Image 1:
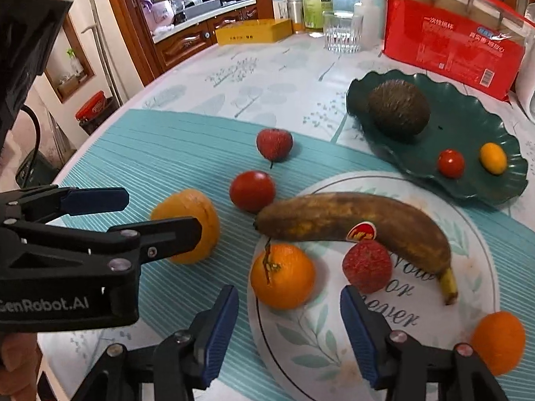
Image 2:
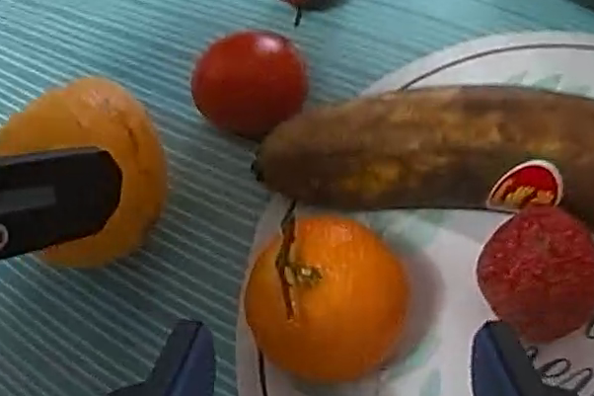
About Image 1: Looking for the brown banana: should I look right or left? right
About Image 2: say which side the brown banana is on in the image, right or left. right
